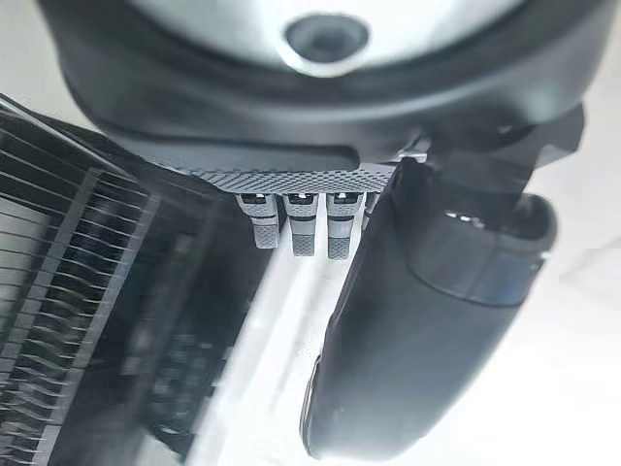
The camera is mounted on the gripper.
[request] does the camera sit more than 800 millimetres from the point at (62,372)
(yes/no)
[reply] no
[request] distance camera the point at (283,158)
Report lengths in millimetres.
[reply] I'd say 67 millimetres.
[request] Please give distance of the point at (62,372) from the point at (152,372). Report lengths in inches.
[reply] Estimated: 5 inches.
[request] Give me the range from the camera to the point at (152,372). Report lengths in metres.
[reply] The point at (152,372) sits about 0.41 metres away.
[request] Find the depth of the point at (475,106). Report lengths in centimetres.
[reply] About 5 centimetres.
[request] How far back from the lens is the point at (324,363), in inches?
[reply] Close to 3 inches.
